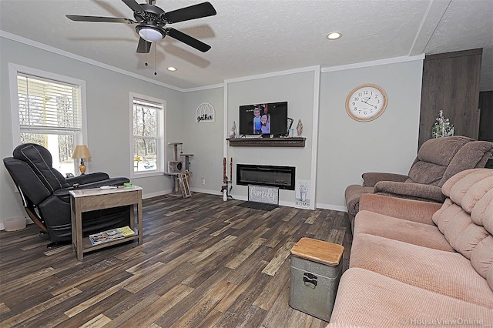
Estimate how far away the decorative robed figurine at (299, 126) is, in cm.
419.9
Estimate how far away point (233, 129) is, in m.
4.859
